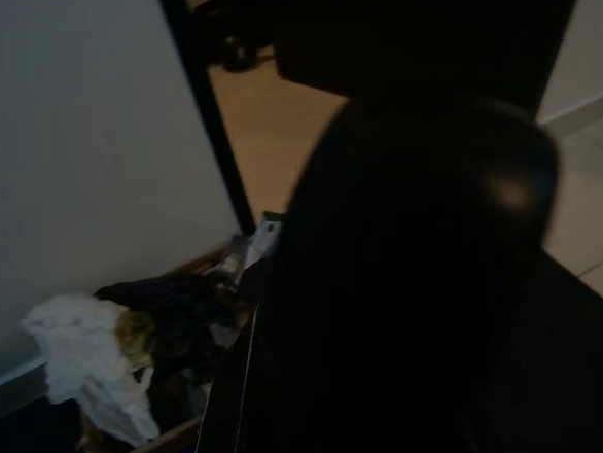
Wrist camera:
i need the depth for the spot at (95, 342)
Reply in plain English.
The distance between the lens and the spot at (95, 342) is 62.1 centimetres.

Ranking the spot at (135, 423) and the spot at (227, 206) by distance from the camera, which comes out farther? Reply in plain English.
Out of the spot at (135, 423) and the spot at (227, 206), the one further from the camera is the spot at (227, 206).

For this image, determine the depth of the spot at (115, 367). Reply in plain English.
The photo places the spot at (115, 367) at a depth of 60.9 centimetres.

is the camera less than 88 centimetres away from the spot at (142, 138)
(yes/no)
Yes.

